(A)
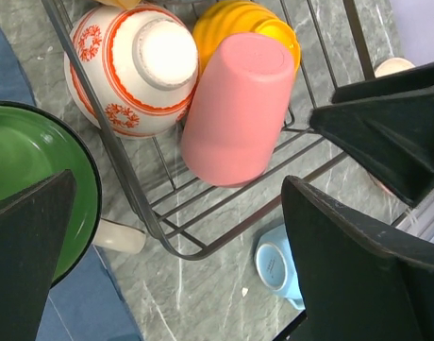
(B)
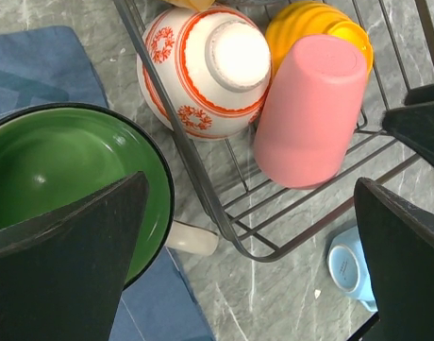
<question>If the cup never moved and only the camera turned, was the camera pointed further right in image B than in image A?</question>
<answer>no</answer>
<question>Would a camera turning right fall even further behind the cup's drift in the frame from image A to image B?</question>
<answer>no</answer>
